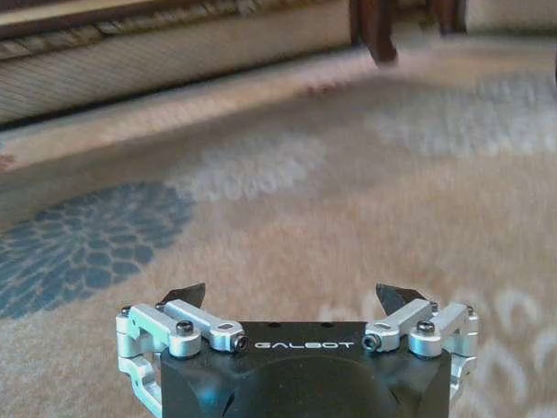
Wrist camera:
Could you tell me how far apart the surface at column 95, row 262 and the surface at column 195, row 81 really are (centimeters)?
Somewhere around 132.4 centimeters.
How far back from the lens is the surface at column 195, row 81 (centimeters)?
Maybe 166.2 centimeters.
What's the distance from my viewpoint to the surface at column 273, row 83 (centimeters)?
The depth is 140.4 centimeters.
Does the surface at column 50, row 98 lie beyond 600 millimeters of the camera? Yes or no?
Yes.
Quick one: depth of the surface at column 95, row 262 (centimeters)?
Roughly 52.7 centimeters from the viewpoint.
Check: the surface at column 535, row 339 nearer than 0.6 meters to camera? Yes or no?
Yes.
